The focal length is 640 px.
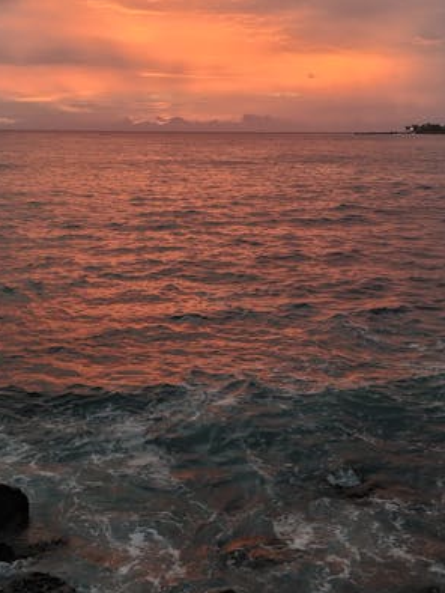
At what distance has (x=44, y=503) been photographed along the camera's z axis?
40.4ft

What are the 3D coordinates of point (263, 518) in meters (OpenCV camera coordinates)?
(0.72, 3.98, 12.21)

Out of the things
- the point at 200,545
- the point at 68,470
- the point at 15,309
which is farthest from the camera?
the point at 15,309

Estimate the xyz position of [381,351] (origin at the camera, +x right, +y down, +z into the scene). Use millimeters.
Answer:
(4902, 1649, 20597)

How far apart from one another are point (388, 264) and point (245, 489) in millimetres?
22811

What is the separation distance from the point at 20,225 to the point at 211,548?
3788 centimetres

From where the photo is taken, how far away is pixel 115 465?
45.4 ft

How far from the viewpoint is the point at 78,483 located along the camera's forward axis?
1309 cm

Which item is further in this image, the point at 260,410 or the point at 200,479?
the point at 260,410

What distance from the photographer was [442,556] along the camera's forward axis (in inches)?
445

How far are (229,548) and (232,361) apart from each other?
29.0 ft

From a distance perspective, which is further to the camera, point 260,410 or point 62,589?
point 260,410

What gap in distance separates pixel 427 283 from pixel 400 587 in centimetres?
2069

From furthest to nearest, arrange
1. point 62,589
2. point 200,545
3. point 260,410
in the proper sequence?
point 260,410 → point 200,545 → point 62,589

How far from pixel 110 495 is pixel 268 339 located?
1012cm

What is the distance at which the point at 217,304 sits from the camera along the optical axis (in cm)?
2607

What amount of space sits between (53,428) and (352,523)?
714cm

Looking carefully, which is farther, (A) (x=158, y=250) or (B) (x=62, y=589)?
(A) (x=158, y=250)

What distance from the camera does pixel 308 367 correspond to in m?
19.2

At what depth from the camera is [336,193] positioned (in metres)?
71.8

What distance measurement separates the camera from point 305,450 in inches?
577

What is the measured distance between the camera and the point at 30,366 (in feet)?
62.2

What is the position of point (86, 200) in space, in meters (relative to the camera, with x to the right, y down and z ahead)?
(-13.71, -9.59, 62.69)
